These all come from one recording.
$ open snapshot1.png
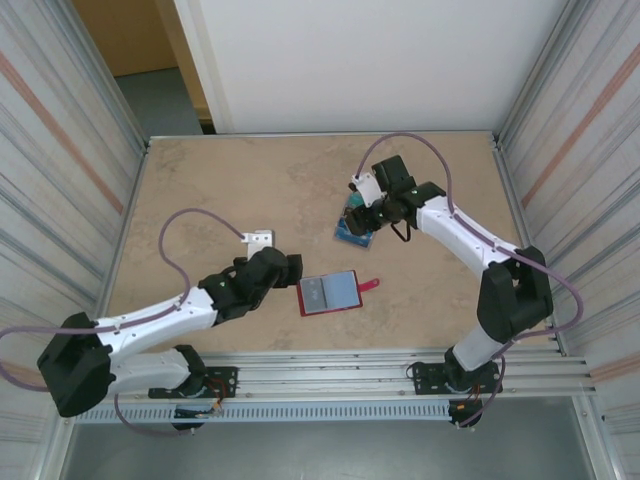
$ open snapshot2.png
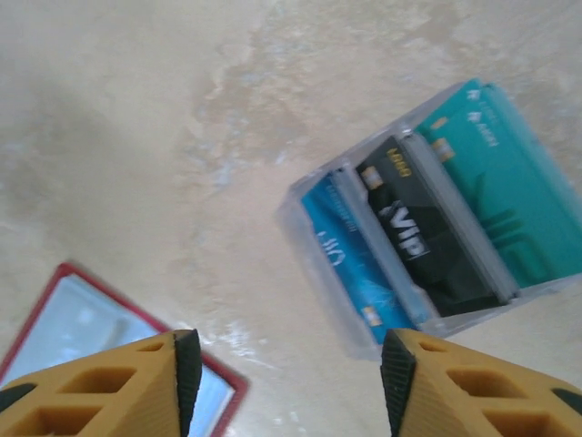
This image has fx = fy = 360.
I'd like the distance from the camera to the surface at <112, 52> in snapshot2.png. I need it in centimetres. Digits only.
27.8
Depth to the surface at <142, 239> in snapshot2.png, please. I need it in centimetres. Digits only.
25.3
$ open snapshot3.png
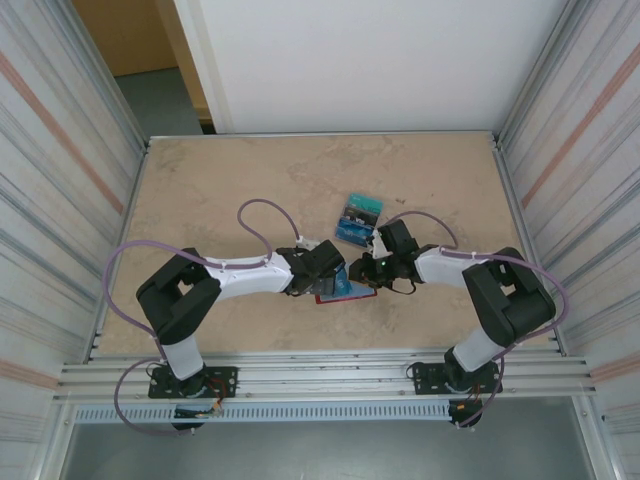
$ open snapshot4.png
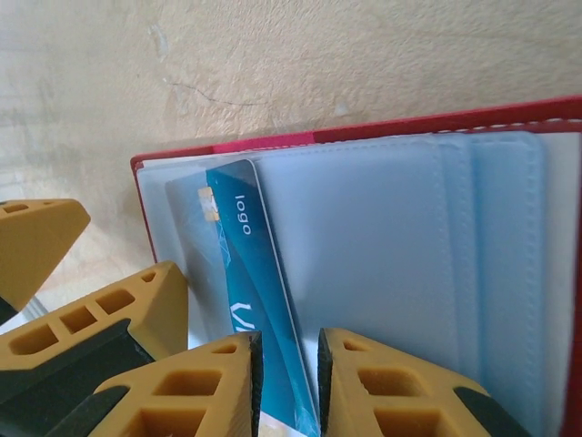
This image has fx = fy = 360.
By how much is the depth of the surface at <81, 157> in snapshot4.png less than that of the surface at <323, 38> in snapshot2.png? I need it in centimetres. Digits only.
3.5
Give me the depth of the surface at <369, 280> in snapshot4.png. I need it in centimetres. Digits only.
8.4
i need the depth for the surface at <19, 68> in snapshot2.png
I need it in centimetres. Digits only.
28.9
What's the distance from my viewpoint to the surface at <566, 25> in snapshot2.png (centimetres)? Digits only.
22.8
